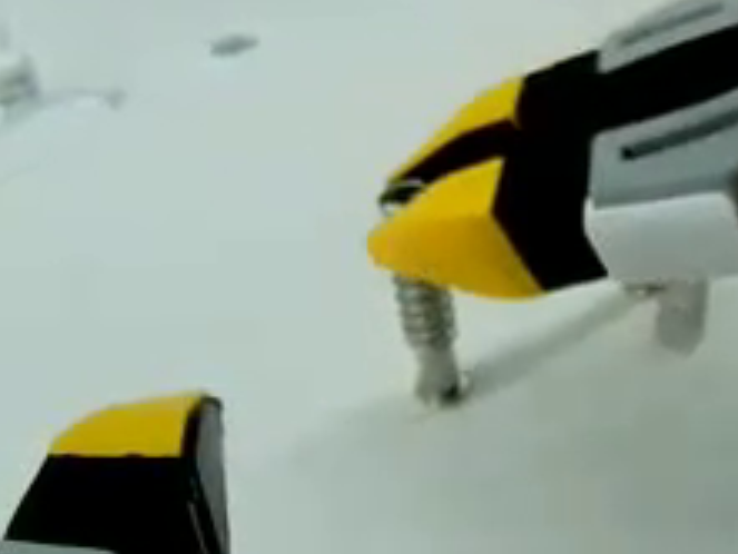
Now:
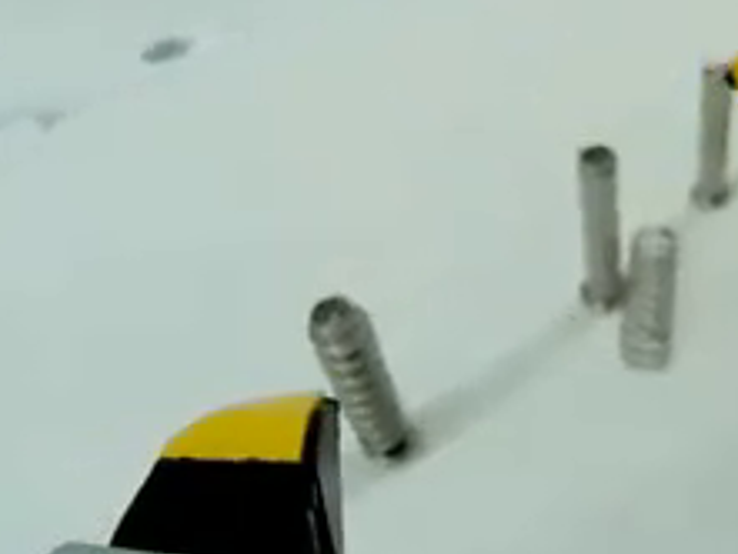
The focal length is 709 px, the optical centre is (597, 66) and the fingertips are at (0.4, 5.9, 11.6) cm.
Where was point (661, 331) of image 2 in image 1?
[695, 314]
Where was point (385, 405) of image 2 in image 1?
[445, 348]
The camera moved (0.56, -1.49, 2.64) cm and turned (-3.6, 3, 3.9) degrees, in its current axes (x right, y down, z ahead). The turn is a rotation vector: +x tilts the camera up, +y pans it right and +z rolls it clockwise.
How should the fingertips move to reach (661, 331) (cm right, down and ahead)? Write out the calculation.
In image 1: (695, 314)
Lens distortion: small
With the camera's turn undone = (695, 314) rotated by (3.6, -3, -3.9) degrees = (671, 258)
Disparity in y = 258 - 331 = -73 px
Pixels from centre = 258 - 66 = 192 px
Depth = (focal length × move down - pixels from centre × move ahead) / disparity = (709 × (-1.49) - 192 × 2.64) / (-73) = (-1056.41 - 506.88) / (-73) = -1563.29 / (-73) = 21.4 cm
Right of the camera ≈ 2.1 cm
Down from the camera ≈ 8.5 cm
From the fingertips = (right, down, depth) - fingertips = (2.1, 8.5, 21.4) - (0.4, 5.9, 11.6) = (1.7, 2.6, 9.8) cm
If I closed now, would that point be between the fingertips? no
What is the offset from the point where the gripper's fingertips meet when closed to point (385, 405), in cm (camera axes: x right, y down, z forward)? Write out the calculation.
In image 1: (445, 348)
Lens distortion: too large to triangulate
Depth by eye ≈ 16.5 cm
Right of the camera ≈ -5.5 cm
Down from the camera ≈ 8.9 cm
From the fingertips = (right, down, depth) - fingertips = (-5.5, 8.9, 16.5) - (0.4, 5.9, 11.6) = (-5.9, 3.0, 4.9) cm
If I closed now, would that point be between the fingertips? no
